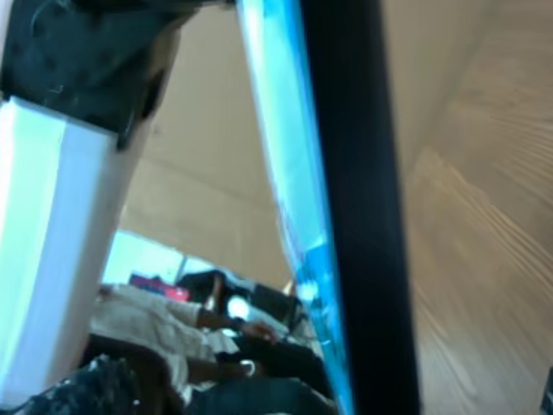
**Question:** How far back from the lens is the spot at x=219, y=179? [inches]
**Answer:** Approx. 35.1 inches.

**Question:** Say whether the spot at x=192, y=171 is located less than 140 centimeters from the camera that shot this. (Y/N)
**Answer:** Y.

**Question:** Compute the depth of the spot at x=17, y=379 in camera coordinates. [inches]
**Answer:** Approx. 11.3 inches.

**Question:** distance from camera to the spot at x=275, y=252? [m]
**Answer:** Approx. 0.923 meters.

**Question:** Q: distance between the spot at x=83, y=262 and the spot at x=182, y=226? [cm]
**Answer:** Approx. 66.1 centimeters.

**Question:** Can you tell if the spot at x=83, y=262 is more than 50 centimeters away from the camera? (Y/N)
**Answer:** N.

